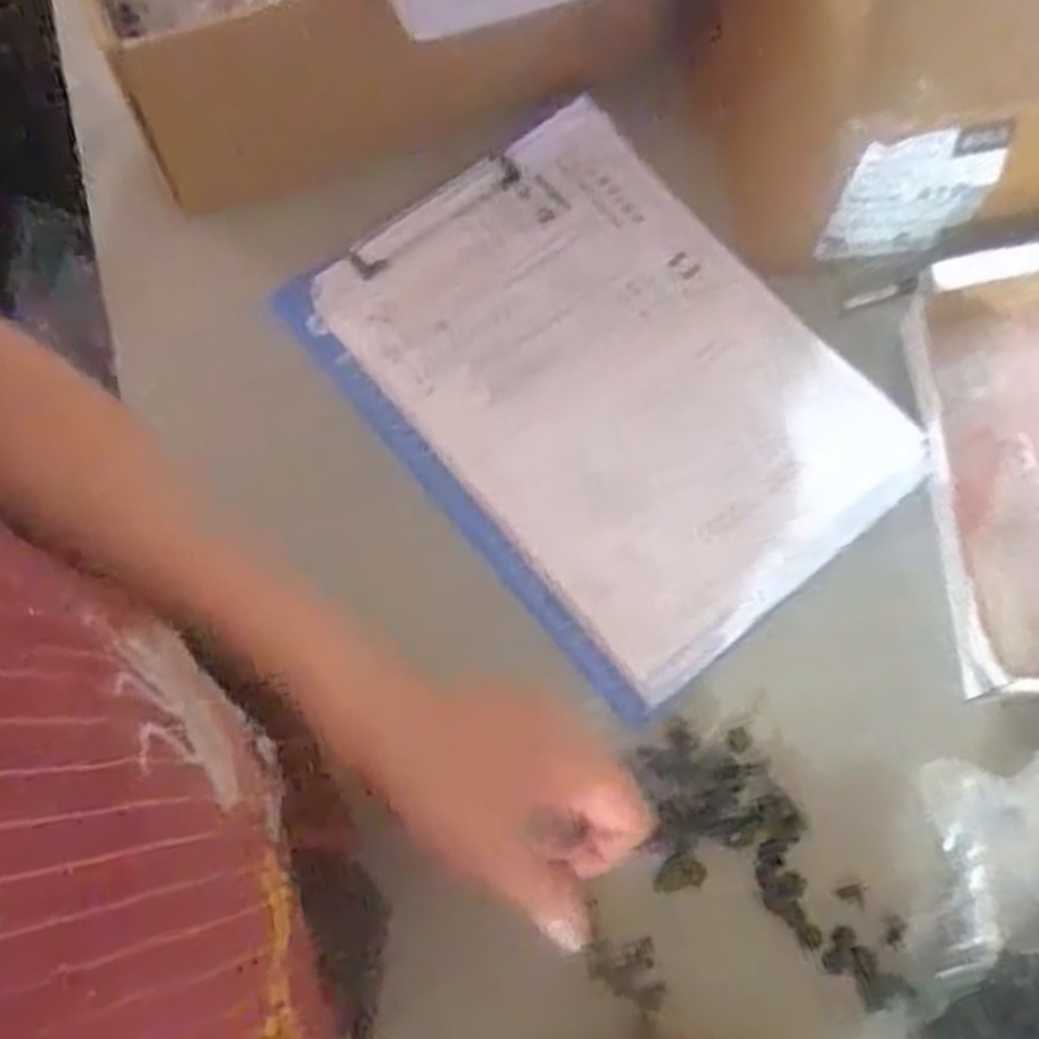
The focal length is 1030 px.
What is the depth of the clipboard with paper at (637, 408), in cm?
56.5
